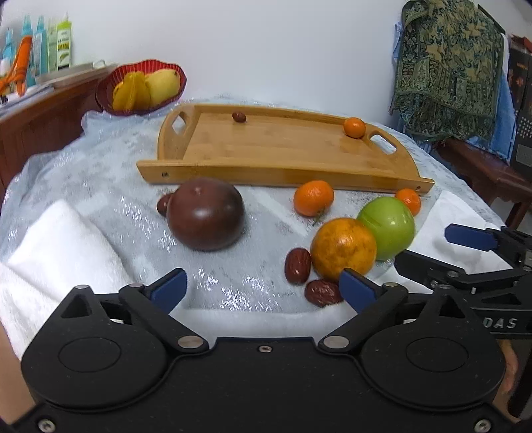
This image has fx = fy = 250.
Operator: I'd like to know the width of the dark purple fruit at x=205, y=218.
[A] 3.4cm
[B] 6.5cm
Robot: B
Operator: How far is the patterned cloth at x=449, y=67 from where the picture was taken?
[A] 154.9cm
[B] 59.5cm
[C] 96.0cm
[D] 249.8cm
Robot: B
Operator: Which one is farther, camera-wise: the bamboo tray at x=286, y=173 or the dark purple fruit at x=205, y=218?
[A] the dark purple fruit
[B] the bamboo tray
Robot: B
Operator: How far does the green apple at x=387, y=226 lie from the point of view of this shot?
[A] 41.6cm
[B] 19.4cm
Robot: B
